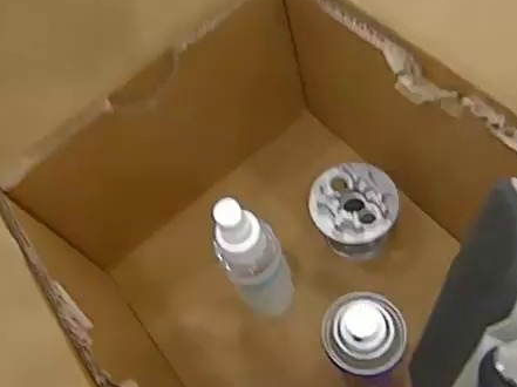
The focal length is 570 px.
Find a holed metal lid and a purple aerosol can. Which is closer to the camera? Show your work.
Holed metal lid: pixel (353, 206), depth ≈ 38.5 cm
Purple aerosol can: pixel (362, 347), depth ≈ 28.6 cm
Depths: 28.6 < 38.5
Answer: purple aerosol can
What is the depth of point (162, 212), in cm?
45.8
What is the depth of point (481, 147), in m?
0.302
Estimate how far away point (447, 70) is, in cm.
28.8
